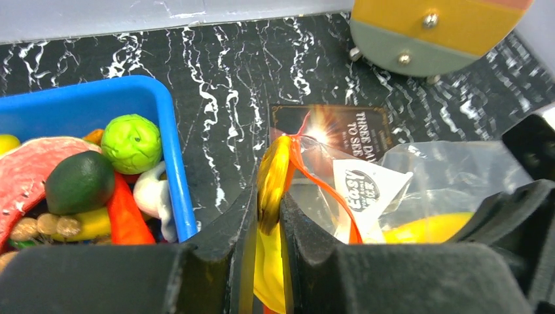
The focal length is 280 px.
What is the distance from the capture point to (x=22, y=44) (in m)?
0.50

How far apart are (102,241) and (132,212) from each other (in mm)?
59

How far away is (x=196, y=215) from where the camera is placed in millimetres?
398

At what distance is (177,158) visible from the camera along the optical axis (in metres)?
0.30

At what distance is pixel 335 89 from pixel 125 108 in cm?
34.6

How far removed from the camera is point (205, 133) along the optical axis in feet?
1.49

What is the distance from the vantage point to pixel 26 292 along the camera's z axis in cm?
3.0

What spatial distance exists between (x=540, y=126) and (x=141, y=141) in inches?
12.49

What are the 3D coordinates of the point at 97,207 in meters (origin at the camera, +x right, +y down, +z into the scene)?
(-0.182, 0.050, 0.293)

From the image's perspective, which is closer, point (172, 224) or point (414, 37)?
point (172, 224)

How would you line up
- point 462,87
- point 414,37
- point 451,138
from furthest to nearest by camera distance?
point 462,87
point 451,138
point 414,37

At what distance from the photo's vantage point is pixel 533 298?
102 mm

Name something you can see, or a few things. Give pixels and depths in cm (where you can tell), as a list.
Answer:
- banana (272, 186): 13.8 cm
- zip-top bag (451, 176)
- blue bin (175, 163): 29.4 cm

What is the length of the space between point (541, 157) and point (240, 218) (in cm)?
17.1

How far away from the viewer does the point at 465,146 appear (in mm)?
477

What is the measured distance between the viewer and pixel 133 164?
0.982ft

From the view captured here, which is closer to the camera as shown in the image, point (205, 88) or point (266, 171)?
point (266, 171)

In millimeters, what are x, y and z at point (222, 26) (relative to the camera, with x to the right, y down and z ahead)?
(-99, -265, 560)
